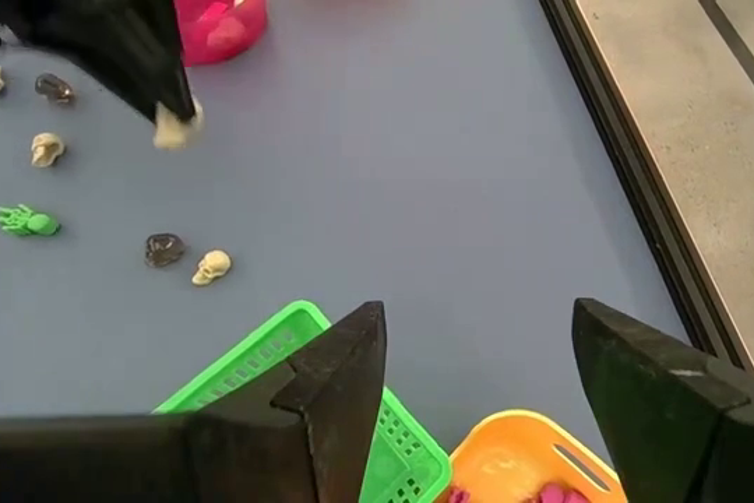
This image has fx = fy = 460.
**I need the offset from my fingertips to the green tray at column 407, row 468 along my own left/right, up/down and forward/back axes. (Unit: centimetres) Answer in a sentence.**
It's 2.6 centimeters to the left, 14.3 centimeters down and 9.4 centimeters forward.

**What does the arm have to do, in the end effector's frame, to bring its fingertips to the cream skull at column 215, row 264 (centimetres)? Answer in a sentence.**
In the gripper's frame, the offset from the fingertips to the cream skull at column 215, row 264 is 14.5 centimeters to the left, 5.2 centimeters down and 16.2 centimeters forward.

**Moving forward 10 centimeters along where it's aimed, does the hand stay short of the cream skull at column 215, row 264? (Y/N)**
Y

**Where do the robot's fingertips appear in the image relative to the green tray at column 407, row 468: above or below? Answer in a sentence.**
In the image, the robot's fingertips are above the green tray at column 407, row 468.

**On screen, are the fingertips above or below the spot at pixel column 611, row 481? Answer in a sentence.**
The fingertips appear above the spot at pixel column 611, row 481 in the image.

